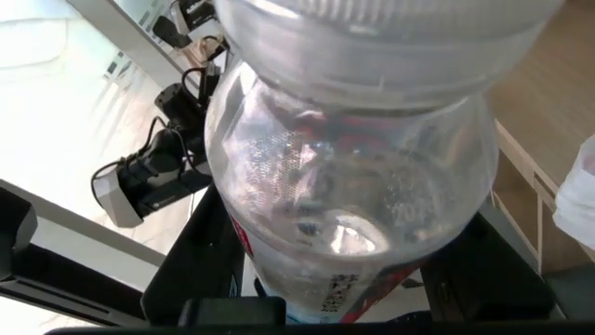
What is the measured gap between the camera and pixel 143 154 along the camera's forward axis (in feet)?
1.61

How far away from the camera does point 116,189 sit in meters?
0.51

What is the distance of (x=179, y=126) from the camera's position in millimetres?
463

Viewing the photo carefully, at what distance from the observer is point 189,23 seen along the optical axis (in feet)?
4.41

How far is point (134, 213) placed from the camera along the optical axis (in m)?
0.54

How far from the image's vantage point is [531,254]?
0.88 metres

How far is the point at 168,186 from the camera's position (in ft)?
1.77

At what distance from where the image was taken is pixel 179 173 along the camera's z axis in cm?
52.8

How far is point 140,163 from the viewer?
49.3cm
